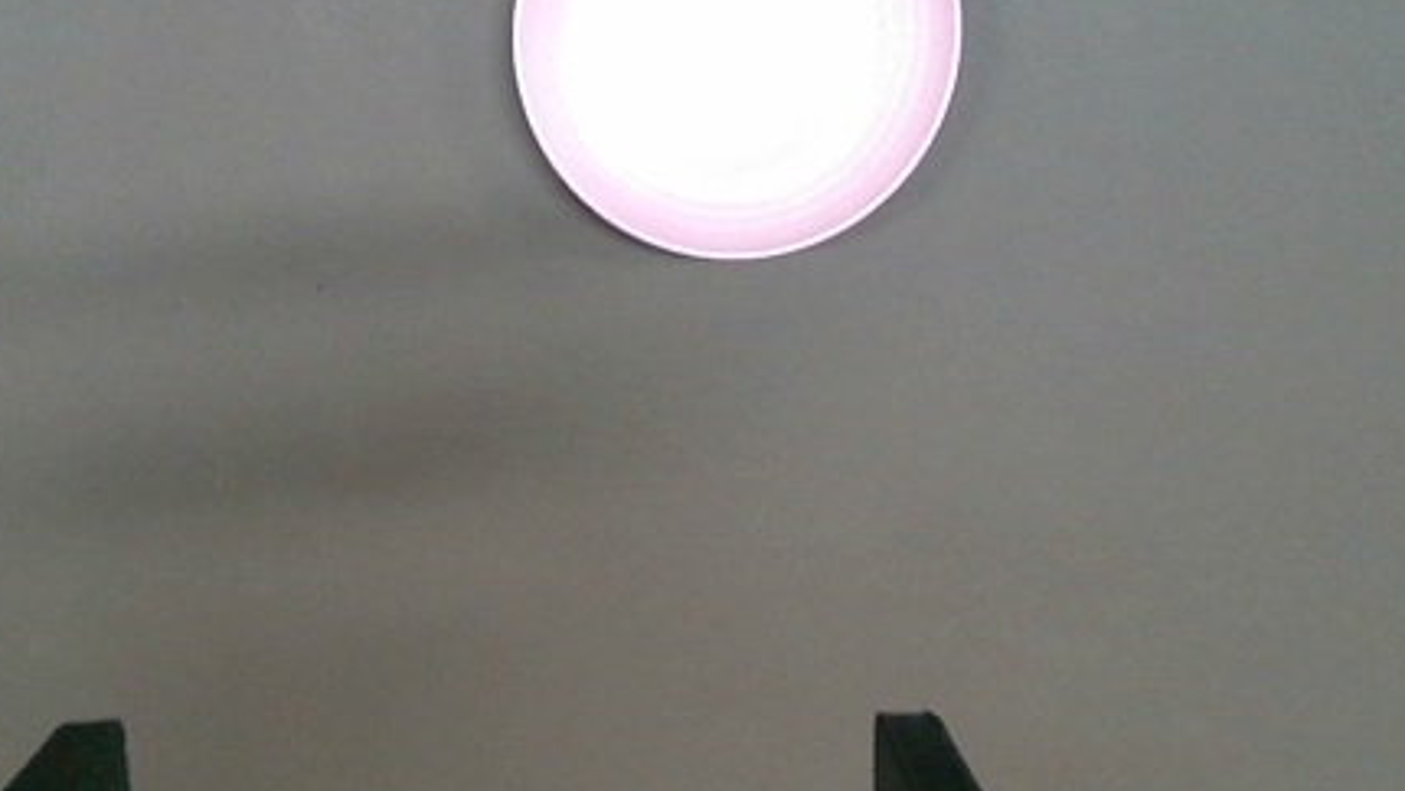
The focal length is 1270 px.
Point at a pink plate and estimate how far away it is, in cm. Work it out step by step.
Pixel: (740, 31)
Endpoints: (514, 34), (962, 34)
Size in the image = 962 - 514 = 448 px
Physical size ≈ 19.8 cm
Depth = focal length * physical size / size in the image = 1270 * 19.8 / 448 = 56.1 cm
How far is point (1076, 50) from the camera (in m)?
0.574
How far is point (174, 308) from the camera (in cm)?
61.0
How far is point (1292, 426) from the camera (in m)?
0.603
